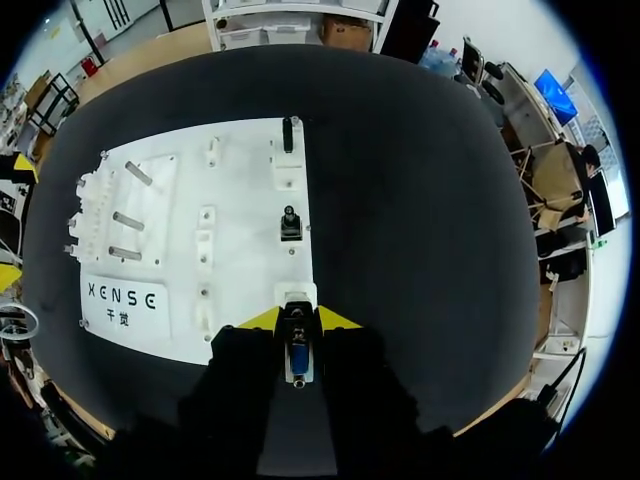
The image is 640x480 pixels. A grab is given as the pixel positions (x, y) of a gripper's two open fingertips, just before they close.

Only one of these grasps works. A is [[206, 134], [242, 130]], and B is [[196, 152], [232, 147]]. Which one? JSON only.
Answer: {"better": "B", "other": "misses"}

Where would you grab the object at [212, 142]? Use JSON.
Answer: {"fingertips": [[199, 151], [229, 150]]}

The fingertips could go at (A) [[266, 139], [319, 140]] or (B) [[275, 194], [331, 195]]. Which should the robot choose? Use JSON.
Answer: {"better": "A", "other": "misses"}

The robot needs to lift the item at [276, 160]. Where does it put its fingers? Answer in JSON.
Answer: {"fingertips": [[258, 139], [320, 156]]}

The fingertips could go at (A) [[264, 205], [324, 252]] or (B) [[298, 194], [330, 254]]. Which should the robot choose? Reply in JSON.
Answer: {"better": "A", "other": "slips"}

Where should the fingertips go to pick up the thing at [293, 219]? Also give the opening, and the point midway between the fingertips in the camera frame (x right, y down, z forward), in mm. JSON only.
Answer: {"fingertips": [[268, 227], [314, 227]], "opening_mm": 39, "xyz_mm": [-14, -5, 179]}

